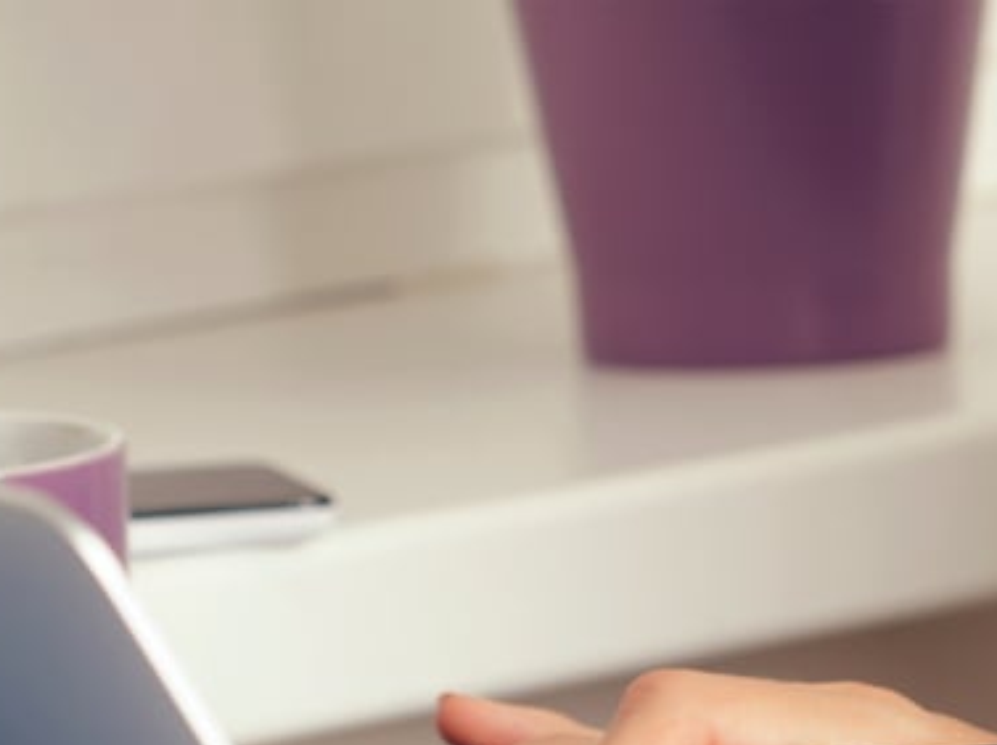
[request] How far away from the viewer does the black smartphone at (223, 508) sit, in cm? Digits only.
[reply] 149.4
